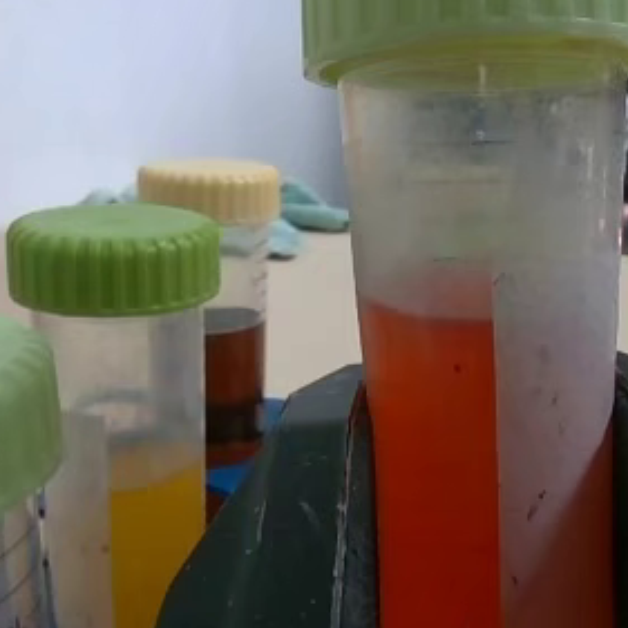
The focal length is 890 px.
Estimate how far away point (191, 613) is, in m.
0.06
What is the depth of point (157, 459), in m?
0.15
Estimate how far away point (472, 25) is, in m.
0.07
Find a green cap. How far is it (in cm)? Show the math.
Pixel: (88, 258)
Opposite edges: (7, 260), (217, 260)
Size in the image = 217 - 7 = 210 px
Actual size: about 3.2 cm
Distance = focal length * actual size / size in the image = 890 * 3.2 / 210 = 13.6 cm
